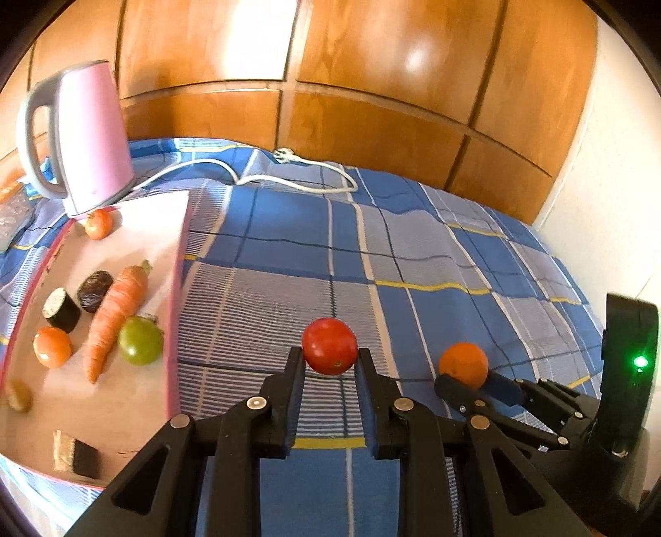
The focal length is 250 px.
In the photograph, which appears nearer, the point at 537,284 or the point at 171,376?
the point at 171,376

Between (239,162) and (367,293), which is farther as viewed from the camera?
(239,162)

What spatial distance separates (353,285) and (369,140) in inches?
13.71

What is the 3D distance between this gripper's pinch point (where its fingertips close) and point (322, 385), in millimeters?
45

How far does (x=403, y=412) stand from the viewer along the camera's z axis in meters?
0.07

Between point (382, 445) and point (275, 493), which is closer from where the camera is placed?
point (382, 445)

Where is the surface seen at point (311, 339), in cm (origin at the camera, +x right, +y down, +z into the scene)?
(-0.8, 2.3, 11.0)

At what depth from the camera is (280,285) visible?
222 millimetres

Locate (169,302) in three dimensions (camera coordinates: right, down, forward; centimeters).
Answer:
(-10.6, 1.0, 14.5)

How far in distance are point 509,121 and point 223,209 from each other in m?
0.62

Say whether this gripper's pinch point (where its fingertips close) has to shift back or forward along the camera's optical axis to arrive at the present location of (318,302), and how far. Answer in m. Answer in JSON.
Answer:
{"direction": "forward", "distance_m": 0.087}

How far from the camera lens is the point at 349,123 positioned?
1.332 ft

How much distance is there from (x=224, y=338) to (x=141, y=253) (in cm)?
14.1

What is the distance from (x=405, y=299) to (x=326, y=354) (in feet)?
0.51

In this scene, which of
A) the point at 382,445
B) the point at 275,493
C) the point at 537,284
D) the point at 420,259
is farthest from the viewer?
the point at 537,284

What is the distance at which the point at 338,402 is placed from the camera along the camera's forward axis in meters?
0.15

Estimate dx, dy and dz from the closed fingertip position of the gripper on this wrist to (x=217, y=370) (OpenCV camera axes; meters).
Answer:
(-0.075, 0.021, 0.023)

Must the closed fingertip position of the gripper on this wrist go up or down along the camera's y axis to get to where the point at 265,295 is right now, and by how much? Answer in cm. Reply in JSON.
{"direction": "up", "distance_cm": 2.8}

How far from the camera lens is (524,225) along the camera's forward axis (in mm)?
508

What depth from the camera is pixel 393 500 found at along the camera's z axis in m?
0.11

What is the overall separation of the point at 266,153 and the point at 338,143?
140mm

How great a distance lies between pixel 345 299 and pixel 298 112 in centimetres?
37.4

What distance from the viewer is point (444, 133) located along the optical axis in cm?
41.8

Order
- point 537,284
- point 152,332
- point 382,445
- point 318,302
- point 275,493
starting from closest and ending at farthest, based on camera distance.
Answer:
point 382,445, point 275,493, point 152,332, point 318,302, point 537,284

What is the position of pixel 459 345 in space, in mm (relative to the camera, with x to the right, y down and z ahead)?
(99, 44, 171)

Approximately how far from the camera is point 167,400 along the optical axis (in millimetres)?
104

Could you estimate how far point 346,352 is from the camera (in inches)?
4.26
